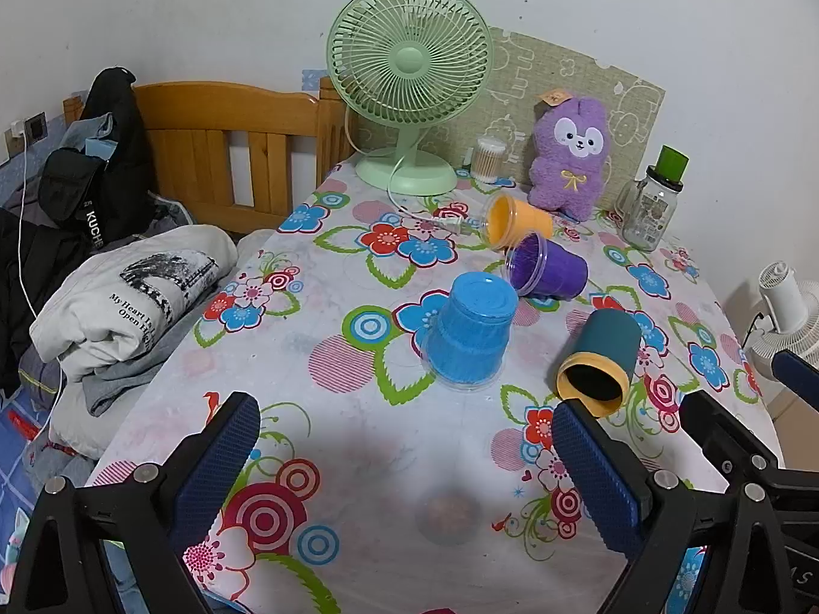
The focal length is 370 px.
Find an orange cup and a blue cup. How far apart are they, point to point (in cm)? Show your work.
Orange cup: at (511, 218), depth ≈ 42.6 cm
Blue cup: at (467, 340), depth ≈ 27.4 cm
Difference across the image ≈ 14.9 cm
Depth difference = 42.6 - 27.4 = 15.2 cm
Distance = √(difference across the image² + depth difference²) = √(14.9² + 15.2²) = 21.3 cm
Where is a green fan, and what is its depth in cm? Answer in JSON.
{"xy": [407, 48], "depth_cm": 38.2}
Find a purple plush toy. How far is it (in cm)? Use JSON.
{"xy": [571, 137], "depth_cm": 53.2}
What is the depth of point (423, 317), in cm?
36.2
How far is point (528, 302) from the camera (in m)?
0.400
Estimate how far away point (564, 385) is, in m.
0.304
